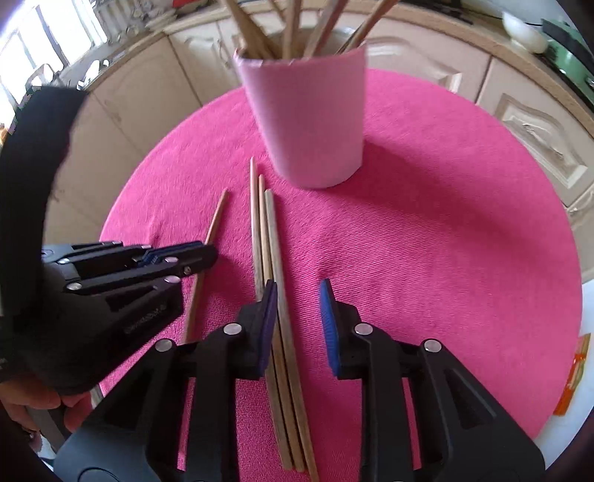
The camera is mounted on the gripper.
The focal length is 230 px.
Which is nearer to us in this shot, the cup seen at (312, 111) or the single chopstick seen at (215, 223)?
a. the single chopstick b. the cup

b. the cup

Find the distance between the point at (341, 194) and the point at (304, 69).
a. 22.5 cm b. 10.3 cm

b. 10.3 cm

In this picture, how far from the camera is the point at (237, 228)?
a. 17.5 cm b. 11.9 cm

a. 17.5 cm

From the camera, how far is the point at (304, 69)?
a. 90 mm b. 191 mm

a. 90 mm

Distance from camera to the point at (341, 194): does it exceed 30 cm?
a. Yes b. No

b. No

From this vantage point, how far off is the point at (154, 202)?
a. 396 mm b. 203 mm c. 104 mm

b. 203 mm

